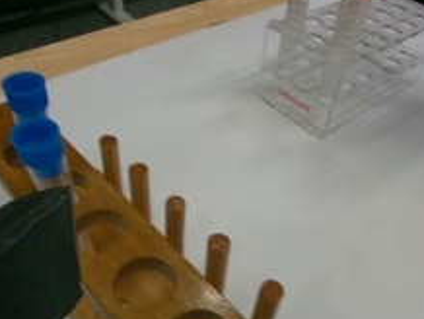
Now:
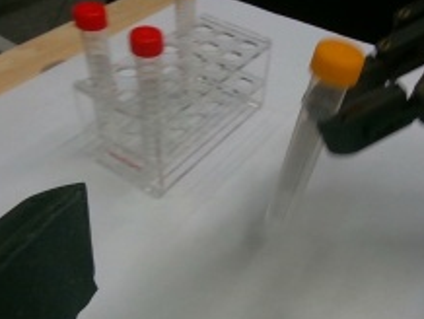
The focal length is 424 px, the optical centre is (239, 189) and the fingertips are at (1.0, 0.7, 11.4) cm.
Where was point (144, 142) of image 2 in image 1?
[322, 83]
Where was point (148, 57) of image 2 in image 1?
out of view
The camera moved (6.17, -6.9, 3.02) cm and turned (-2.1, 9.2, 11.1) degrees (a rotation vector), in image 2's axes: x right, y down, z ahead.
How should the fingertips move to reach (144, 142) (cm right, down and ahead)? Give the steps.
Same point in image 1: (322, 83)
Lens distortion: small
Corrected for the turn = (322, 83) rotated by (2.1, -9.2, -11.1) degrees = (231, 61)
Parallax in x = 231 - 144 = 87 px
Pixels from centre = 231 - 239 = -8 px
Depth = (focal length · move right - pixels from centre · move ahead) / parallax = (424 · 6.17 - (-8) · 3.02) / 87 = (2616.08 - (-24.16)) / 87 = 2640.24 / 87 = 30.3 cm
Right of the camera = (x - centre x) · depth / focal length = (144 - 239) · 30.3 / 424 = -6.8 cm
Down from the camera = (y - centre y) · depth / focal length = (142 - 189) · 30.3 / 424 = -3.4 cm
From the fingertips = (right, down, depth) - fingertips = (-6.8, -3.4, 30.3) - (1.0, 0.7, 11.4) = (-7.8, -4.1, 18.9) cm
Would closing now pinch that exact spot? no
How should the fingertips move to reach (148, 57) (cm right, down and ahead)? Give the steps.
Same point in image 1: out of view, so can't triangulate
Depth by eye ≈ 25.6 cm
Right of the camera = (x - centre x) · depth / focal length = (148 - 239) · 25.6 / 424 = -5.5 cm
Down from the camera = (y - centre y) · depth / focal length = (57 - 189) · 25.6 / 424 = -8.0 cm
From the fingertips = (right, down, depth) - fingertips = (-5.5, -8.0, 25.6) - (1.0, 0.7, 11.4) = (-6.5, -8.7, 14.2) cm
Would closing now pinch that exact spot? no
